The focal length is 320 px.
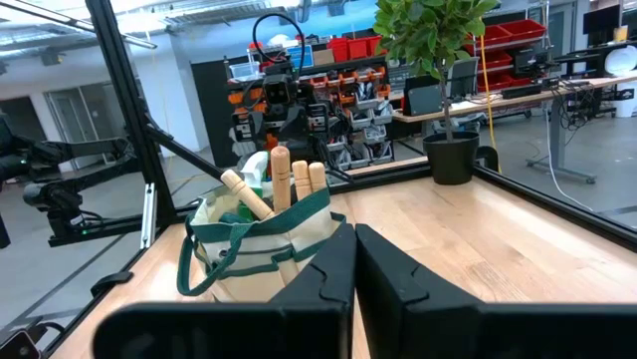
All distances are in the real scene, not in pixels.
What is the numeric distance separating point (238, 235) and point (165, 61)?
574.7cm

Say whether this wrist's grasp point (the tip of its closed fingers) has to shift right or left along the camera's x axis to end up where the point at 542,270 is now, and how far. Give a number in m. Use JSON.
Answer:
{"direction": "right", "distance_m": 0.257}

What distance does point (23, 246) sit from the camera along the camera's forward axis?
11.421 feet

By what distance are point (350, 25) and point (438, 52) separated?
175.15 inches

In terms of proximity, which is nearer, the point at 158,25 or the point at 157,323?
the point at 157,323

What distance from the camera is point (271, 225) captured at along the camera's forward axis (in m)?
0.31

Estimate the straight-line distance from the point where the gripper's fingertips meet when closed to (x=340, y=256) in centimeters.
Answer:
3.1

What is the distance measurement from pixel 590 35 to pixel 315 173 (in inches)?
235.06

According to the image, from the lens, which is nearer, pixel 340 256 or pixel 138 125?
pixel 340 256

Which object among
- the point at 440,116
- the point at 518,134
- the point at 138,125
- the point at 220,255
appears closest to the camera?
the point at 220,255

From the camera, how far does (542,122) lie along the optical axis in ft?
15.95

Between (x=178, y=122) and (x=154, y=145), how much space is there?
5.13 meters

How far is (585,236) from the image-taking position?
1.422 feet

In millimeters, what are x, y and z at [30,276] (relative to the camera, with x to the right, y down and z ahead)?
(-2500, 801, 2746)

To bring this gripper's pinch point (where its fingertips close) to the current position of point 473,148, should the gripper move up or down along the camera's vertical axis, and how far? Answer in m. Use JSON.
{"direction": "up", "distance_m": 0.093}

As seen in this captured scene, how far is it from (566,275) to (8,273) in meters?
4.04

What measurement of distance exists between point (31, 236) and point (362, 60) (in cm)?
423.7

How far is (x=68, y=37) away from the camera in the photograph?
4918 mm

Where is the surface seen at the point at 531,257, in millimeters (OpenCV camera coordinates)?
(272, 95, 410)

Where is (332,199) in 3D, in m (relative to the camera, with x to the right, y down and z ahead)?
(0.029, 0.038, 0.746)

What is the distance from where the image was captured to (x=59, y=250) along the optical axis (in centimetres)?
320.2

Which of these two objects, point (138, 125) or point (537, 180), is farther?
point (537, 180)

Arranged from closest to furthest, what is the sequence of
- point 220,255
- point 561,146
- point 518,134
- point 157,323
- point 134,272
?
1. point 157,323
2. point 220,255
3. point 134,272
4. point 561,146
5. point 518,134

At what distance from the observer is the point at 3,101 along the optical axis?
5.00 m

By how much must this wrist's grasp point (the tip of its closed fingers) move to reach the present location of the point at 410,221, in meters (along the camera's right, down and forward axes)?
(0.149, 0.050, 0.462)

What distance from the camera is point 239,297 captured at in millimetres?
336

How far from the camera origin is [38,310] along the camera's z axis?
2215 millimetres
